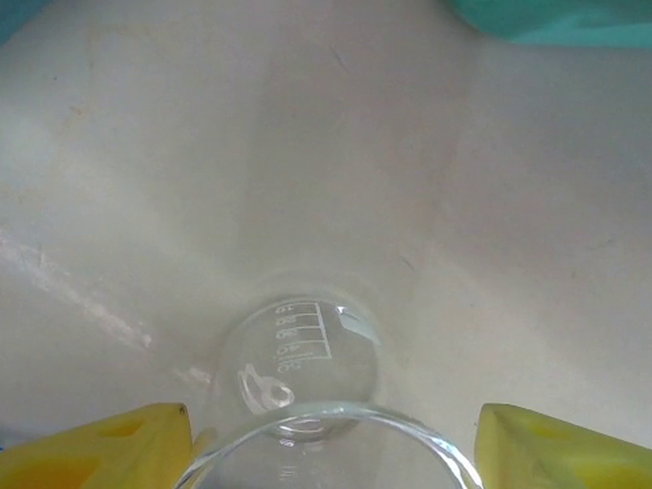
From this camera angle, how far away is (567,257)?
13.3cm

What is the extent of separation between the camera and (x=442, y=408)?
0.14 metres

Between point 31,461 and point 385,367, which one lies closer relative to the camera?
point 31,461

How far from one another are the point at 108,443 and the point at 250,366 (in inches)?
2.23

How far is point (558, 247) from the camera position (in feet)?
0.43

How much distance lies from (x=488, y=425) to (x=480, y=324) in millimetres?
49

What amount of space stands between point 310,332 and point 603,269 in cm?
7.8

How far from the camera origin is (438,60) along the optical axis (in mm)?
120

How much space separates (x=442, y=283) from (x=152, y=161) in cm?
7.6

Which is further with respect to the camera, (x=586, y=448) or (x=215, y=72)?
(x=215, y=72)

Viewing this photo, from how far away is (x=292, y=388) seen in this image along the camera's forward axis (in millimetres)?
131

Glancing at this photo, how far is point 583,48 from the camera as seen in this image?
4.81 inches

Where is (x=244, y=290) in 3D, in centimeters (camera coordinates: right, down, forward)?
(-2.0, 1.1, 12.7)

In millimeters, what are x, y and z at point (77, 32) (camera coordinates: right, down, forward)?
(-54, -46, 112)

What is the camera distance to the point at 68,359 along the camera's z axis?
12.7cm

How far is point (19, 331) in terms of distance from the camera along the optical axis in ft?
0.41

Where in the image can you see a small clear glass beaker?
[328, 447]
